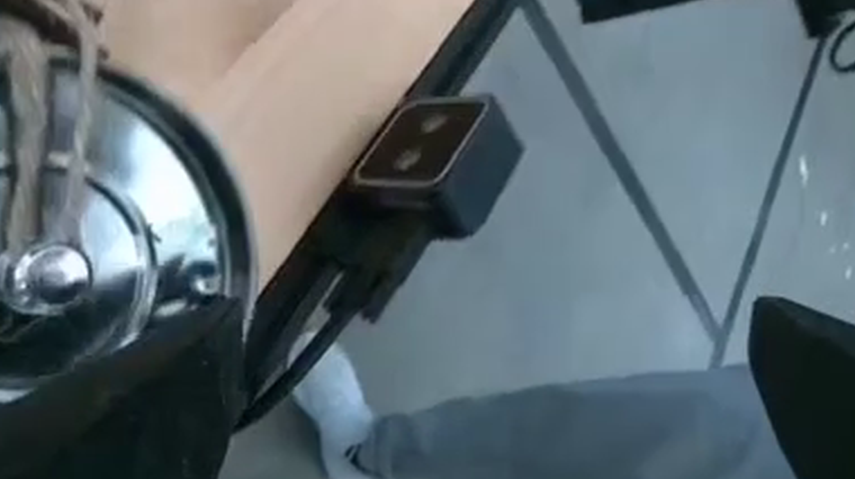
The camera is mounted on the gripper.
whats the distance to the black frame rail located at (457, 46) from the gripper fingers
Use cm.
Around 23.0cm, I'd say.
